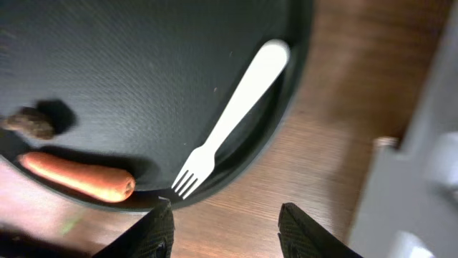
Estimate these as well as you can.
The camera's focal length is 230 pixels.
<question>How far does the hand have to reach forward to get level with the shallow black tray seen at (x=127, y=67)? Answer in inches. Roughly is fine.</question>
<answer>Approx. 5 inches.</answer>
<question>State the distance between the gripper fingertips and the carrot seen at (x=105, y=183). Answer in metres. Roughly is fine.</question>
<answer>Approx. 0.17 metres.</answer>
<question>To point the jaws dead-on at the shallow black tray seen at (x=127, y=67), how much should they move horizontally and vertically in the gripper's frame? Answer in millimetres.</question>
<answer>87 millimetres to the left; 36 millimetres up.</answer>
